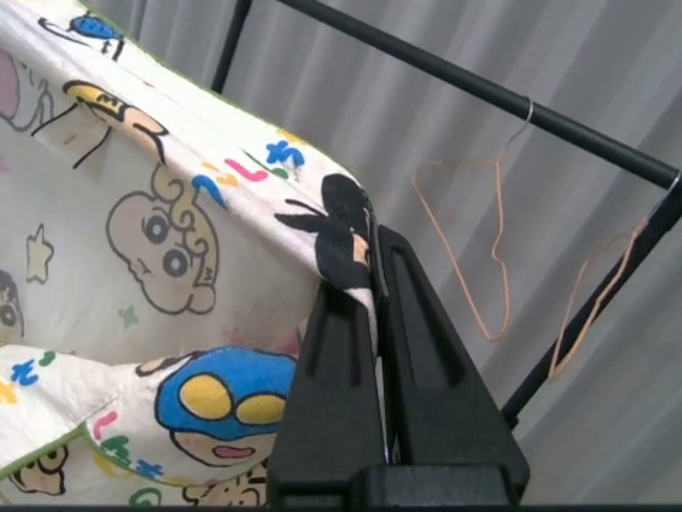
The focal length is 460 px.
### Distance of pixel <321, 61> from the lens, in centimetres?
roughly 134 cm

### distance pixel <449, 120> and pixel <524, 24>
In centimetres, please.
roughly 27 cm

### How far is pixel <655, 438> from where the picture was taken, in centimetres?
roughly 107 cm

